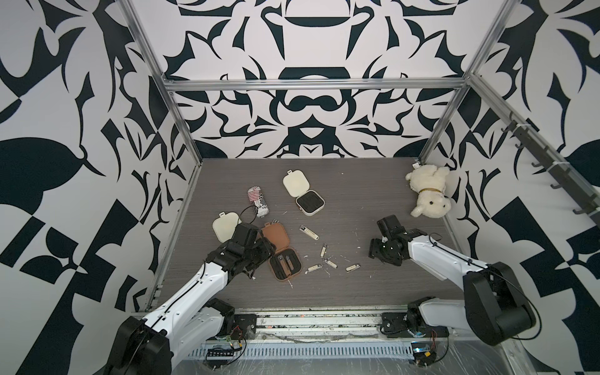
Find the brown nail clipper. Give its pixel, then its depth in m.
(280, 257), 0.882 m
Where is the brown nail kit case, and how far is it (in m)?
(285, 265), 0.867 m
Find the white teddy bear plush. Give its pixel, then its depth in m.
(428, 181), 1.030 m
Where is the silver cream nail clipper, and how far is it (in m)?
(308, 232), 0.964 m
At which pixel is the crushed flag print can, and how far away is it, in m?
(254, 194), 1.050 m
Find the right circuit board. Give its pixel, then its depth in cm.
(423, 356), 72.1 cm
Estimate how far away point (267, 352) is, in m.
0.717
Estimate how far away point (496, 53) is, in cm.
81.5
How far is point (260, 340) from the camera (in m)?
0.735
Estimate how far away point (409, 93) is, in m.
1.000
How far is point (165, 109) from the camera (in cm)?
100.0
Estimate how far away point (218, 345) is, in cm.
73.3
